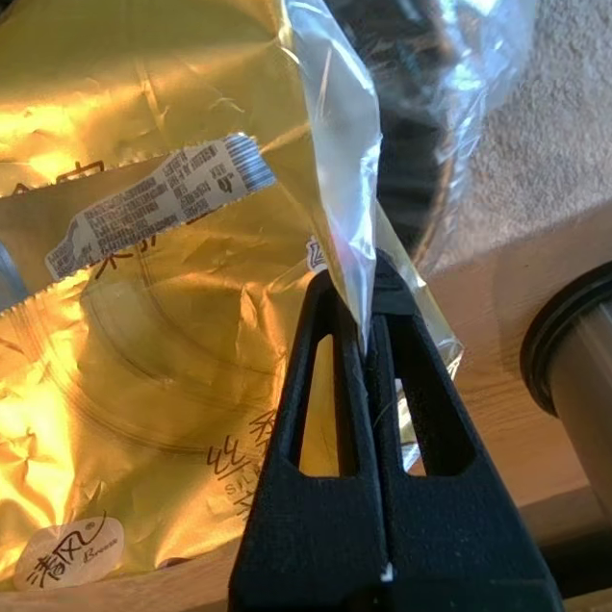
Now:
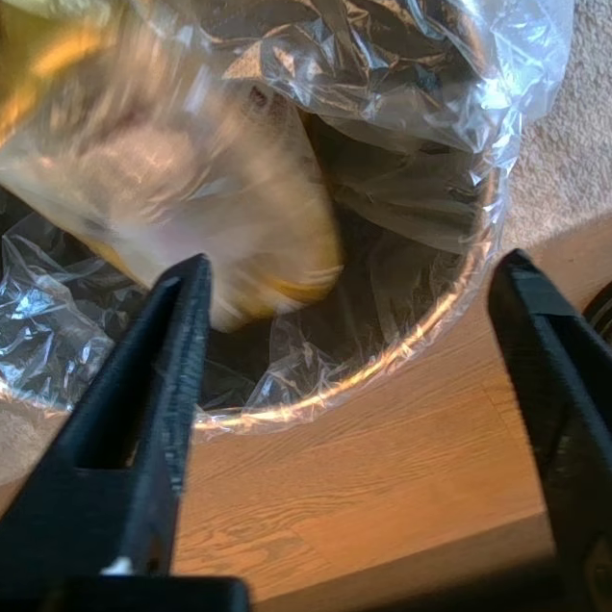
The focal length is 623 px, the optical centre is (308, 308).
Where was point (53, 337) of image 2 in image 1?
hidden
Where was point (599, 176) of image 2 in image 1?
[554, 186]
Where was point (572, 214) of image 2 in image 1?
[527, 221]
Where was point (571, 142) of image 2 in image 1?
[528, 151]
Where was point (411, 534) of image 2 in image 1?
hidden
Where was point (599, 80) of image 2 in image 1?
[556, 93]
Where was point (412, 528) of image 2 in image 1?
hidden
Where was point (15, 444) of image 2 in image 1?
out of view
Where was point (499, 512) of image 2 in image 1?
hidden
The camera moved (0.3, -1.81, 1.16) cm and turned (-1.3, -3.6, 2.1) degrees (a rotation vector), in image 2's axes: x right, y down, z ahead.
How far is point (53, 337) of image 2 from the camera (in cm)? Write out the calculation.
Same point in image 1: hidden, so can't triangulate
Depth: about 22.8 cm
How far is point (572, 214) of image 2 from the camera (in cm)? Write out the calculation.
Same point in image 1: (527, 221)
Lens distortion: small
Without the rotation = (527, 221) rotated by (1.3, 3.6, -2.1) degrees = (569, 195)
Shift in y = 195 - 214 = -19 px
Pixels from centre = 195 - 308 = -113 px
Depth = (focal length * move down - pixels from centre * move ahead) / shift = (623 * (-1.81) - (-113) * 1.16) / (-19) = (-1127.63 - (-131.08)) / (-19) = -996.55 / (-19) = 52.4 cm
